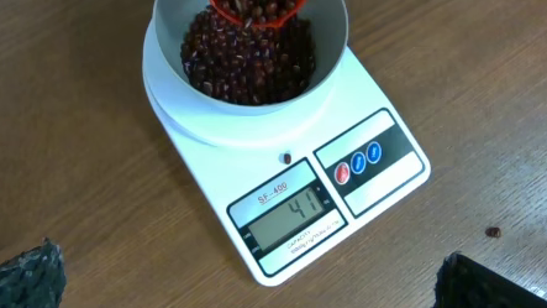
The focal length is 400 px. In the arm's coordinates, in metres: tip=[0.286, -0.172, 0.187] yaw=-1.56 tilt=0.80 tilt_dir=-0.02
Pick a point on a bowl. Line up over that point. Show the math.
Bowl: at (180, 0)
Going straight down, the gripper lands at: (246, 275)
Gap right in the image ≈ -0.047 m
Gap up in the image ≈ 0.172 m
Image right, in the arm's axes = (cos(yaw), sin(yaw)) = (cos(-1.56), sin(-1.56)) = (0.011, -1.000)
Image up, in the arm's axes = (-sin(yaw), cos(yaw)) = (1.000, 0.011)
Move = gap right * image right + gap up * image up = -0.047 * (0.011, -1.000) + 0.172 * (1.000, 0.011) = (0.171, 0.049) m
Goal = tip + move = (0.286, -0.172) + (0.171, 0.049) = (0.457, -0.123) m
Distance to move = sqrt(0.171^2 + 0.049^2) = 0.178 m
Lined up already (within 0.02 m)? 0.178 >= 0.02, so no
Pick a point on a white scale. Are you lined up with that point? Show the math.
White scale: at (290, 207)
Going straight down, the gripper lands at: (246, 275)
Gap right in the image ≈ 0.030 m
Gap up in the image ≈ 0.045 m
Image right, in the arm's axes = (cos(yaw), sin(yaw)) = (cos(-1.56), sin(-1.56)) = (0.011, -1.000)
Image up, in the arm's axes = (-sin(yaw), cos(yaw)) = (1.000, 0.011)
Move = gap right * image right + gap up * image up = 0.030 * (0.011, -1.000) + 0.045 * (1.000, 0.011) = (0.045, -0.030) m
Goal = tip + move = (0.286, -0.172) + (0.045, -0.030) = (0.331, -0.202) m
Distance to move = sqrt(0.045^2 + (-0.030)^2) = 0.054 m
Lined up (within 0.02 m)? 0.054 >= 0.02, so no
